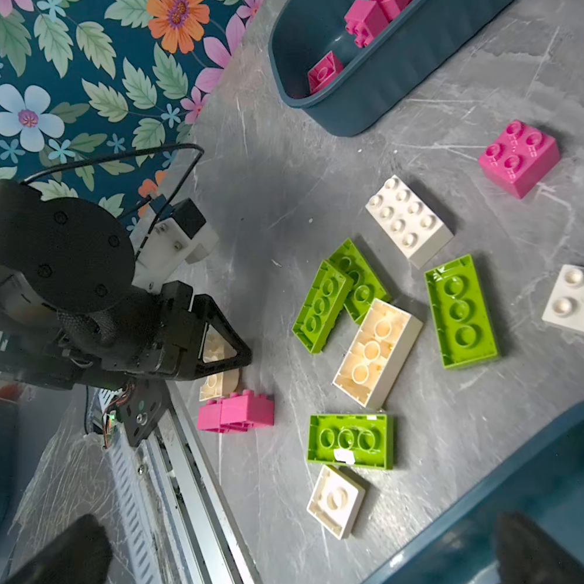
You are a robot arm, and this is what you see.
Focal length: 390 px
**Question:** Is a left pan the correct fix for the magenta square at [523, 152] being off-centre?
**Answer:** no

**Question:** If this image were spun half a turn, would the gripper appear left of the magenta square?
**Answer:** no

